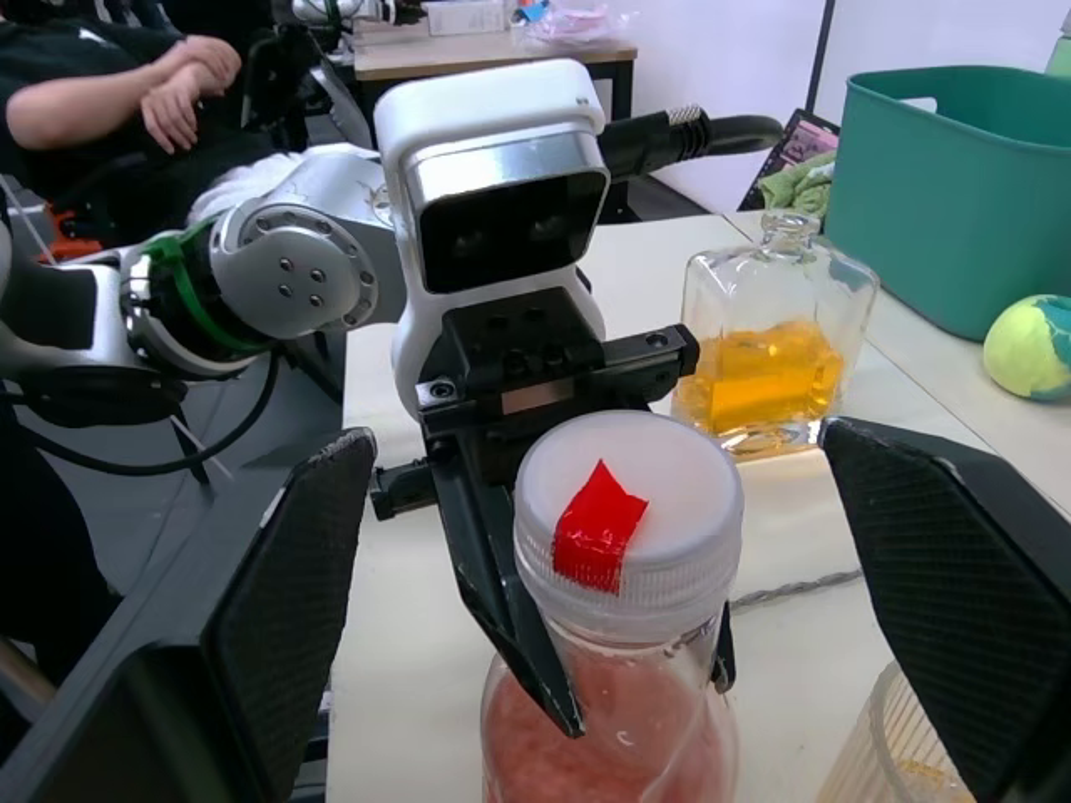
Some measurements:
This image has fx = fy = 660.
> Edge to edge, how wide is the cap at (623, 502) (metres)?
roughly 0.035 m
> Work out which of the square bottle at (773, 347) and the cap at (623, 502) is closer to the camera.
Looks like the cap.
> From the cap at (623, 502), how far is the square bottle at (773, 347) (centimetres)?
They're about 29.4 cm apart.
